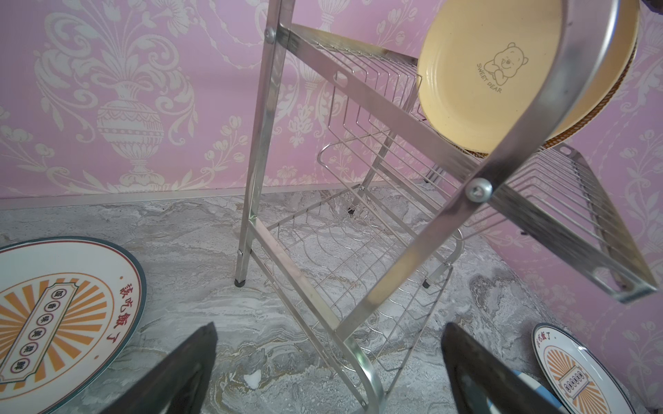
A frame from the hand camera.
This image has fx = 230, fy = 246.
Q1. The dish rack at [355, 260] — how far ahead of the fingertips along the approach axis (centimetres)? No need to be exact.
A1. around 32 centimetres

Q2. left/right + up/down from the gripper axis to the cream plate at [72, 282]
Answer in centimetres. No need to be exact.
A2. left: 32 centimetres, down: 13 centimetres

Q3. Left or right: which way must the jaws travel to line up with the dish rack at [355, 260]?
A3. right

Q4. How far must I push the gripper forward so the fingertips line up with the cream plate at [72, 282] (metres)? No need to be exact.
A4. around 0.16 metres

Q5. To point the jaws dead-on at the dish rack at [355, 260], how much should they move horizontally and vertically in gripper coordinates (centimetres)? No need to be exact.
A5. right: 6 centimetres, down: 23 centimetres

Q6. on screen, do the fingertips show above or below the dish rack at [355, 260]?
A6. below

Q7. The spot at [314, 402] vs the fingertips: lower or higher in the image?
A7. lower

